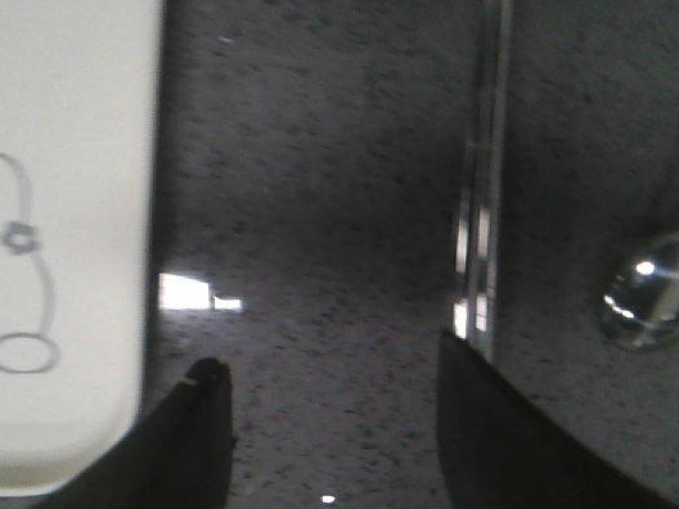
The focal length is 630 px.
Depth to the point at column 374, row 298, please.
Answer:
Relative to the camera, the point at column 374, row 298 sits at a depth of 21.6 centimetres.
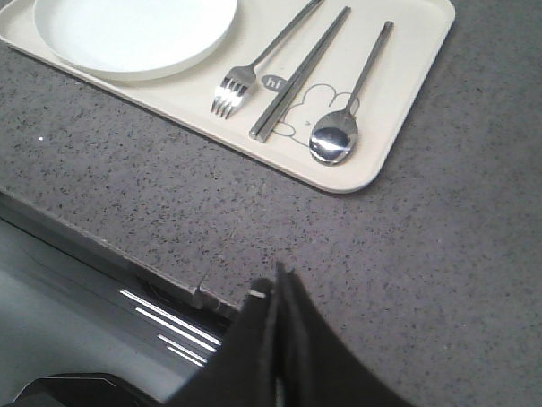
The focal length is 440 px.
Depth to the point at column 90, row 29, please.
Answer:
Relative to the camera, the point at column 90, row 29 sits at a depth of 40.8 centimetres.
